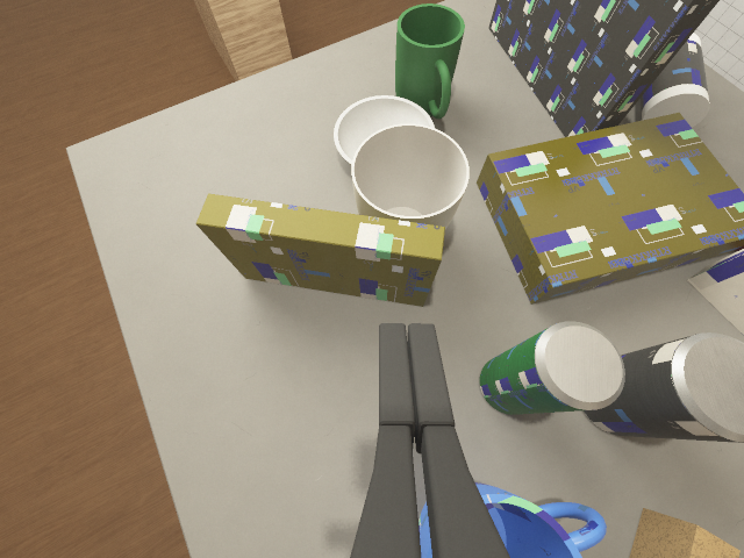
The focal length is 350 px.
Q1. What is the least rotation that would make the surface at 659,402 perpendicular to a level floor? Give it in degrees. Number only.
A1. 0

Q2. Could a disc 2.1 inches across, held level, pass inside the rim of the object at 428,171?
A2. Yes.

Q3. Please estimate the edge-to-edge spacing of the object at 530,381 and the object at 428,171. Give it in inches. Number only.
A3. 4.5

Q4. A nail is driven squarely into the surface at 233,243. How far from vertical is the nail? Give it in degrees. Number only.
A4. 90

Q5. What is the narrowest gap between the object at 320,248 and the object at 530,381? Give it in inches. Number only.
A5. 3.2

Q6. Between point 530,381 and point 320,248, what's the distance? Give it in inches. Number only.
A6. 6.9

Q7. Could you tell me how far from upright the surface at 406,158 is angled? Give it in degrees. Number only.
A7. 5

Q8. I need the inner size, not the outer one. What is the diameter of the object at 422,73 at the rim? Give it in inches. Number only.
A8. 2.6

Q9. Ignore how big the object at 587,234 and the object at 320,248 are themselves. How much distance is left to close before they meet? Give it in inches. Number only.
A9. 3.8

